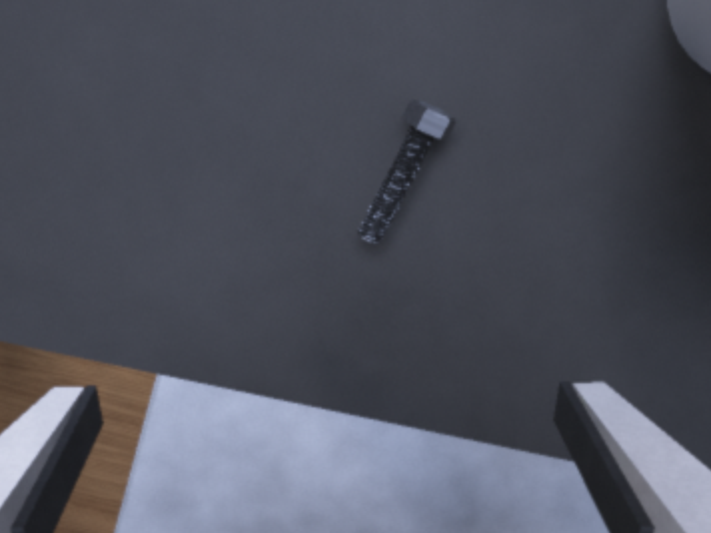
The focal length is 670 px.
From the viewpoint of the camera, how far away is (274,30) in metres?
0.18

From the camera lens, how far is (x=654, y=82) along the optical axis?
0.634 ft

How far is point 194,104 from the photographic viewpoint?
0.19 metres

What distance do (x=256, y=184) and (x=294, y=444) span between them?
99 mm

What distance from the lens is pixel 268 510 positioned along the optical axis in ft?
0.83

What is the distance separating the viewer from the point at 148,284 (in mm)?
208

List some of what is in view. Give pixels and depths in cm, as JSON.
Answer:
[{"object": "bolt", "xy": [404, 166], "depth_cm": 18.8}]

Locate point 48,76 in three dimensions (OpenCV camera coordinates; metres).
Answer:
(-0.086, -0.053, 0.180)

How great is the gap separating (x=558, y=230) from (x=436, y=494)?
111mm

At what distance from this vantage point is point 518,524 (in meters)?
0.26

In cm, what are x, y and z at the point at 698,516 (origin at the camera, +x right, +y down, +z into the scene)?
(4.5, 3.3, 9.3)

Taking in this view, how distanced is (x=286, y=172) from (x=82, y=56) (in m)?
0.07

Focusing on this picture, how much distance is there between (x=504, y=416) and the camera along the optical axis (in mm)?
239

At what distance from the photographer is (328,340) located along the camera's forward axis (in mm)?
221
